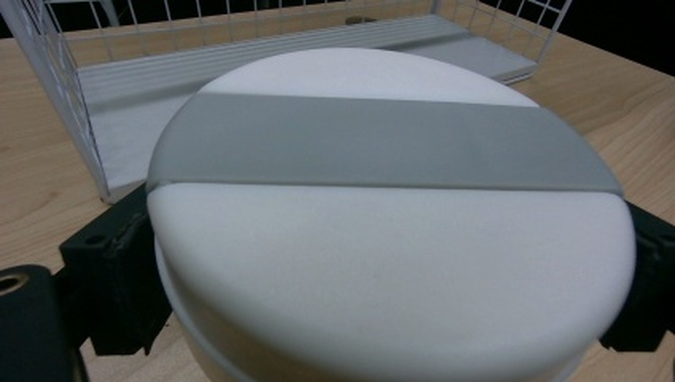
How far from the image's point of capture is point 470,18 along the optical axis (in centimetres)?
50.2

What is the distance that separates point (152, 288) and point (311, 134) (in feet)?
0.155

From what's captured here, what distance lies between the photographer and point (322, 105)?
79 millimetres

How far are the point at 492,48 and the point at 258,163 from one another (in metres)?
0.391

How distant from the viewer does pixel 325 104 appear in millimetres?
80

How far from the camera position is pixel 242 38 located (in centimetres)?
36.4

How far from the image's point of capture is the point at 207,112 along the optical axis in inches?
2.96

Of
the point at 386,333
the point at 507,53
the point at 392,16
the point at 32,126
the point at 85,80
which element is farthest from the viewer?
the point at 392,16

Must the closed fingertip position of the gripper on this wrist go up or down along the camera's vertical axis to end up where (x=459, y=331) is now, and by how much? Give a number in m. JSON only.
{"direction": "down", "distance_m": 0.018}

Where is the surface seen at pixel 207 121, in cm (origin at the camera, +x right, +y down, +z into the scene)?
(-2.8, -1.5, 7.3)

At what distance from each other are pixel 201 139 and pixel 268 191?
0.020 m

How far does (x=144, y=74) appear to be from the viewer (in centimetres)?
27.2

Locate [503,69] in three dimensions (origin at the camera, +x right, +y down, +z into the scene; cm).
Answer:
(16.4, -12.1, 34.0)

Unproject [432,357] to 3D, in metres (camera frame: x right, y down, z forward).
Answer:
(0.013, 0.022, 0.046)

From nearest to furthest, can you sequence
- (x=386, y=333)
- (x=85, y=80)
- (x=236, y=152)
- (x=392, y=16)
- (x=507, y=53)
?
(x=386, y=333)
(x=236, y=152)
(x=85, y=80)
(x=507, y=53)
(x=392, y=16)

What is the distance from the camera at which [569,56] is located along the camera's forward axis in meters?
0.435

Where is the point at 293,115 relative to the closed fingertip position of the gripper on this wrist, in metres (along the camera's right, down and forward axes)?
(-0.020, -0.019, -0.036)

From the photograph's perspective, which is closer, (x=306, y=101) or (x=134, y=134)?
(x=306, y=101)

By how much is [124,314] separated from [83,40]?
37.5 cm

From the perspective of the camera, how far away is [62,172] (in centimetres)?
20.7

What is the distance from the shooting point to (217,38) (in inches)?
14.16

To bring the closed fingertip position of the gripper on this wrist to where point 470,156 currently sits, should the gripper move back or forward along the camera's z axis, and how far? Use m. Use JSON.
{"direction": "back", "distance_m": 0.041}

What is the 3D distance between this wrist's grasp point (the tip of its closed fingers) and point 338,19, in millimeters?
389

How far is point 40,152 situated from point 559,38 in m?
0.597

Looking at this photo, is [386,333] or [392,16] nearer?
[386,333]

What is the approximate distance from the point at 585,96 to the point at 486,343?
1.347 ft

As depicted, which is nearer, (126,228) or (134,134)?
(126,228)
